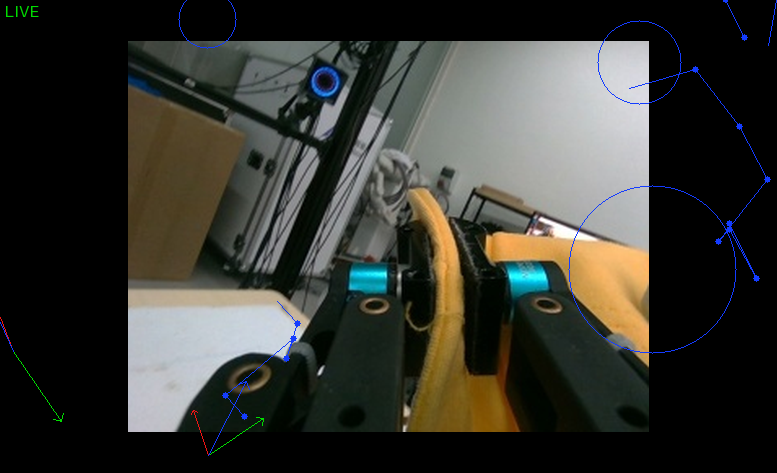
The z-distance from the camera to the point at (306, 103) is 4.2 ft.
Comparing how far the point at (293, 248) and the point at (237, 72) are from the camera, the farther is the point at (237, 72).
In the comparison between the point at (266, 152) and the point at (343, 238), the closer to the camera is the point at (266, 152).
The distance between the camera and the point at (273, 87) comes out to 7.9 ft.
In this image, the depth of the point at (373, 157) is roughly 8.4 ft.
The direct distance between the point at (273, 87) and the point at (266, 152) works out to 1.9 ft.
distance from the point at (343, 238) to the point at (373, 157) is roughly 3.1 ft
